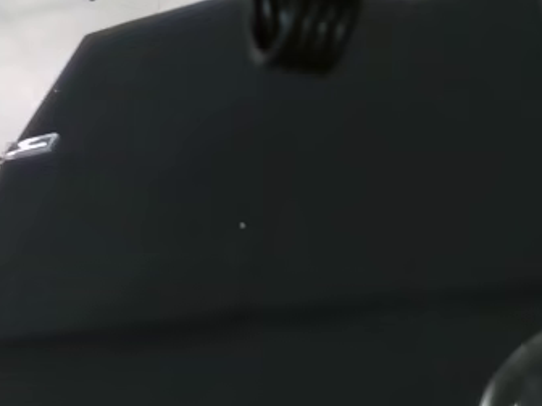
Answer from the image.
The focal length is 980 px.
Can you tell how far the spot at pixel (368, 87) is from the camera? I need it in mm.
575

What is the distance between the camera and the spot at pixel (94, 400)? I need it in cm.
46.9

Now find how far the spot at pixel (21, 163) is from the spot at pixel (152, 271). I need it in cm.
20.0

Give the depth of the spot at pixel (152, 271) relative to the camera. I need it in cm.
52.6

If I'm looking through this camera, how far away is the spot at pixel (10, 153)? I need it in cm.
69.5

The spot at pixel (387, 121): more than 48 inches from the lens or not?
no

